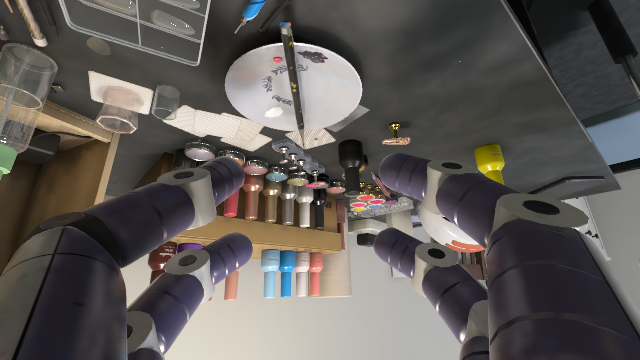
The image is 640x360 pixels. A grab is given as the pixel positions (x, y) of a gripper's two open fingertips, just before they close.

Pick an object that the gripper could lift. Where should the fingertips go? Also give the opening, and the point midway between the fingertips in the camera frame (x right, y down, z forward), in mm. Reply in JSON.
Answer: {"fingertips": [[281, 87], [312, 86]], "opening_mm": 29, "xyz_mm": [-21, -85, 257]}

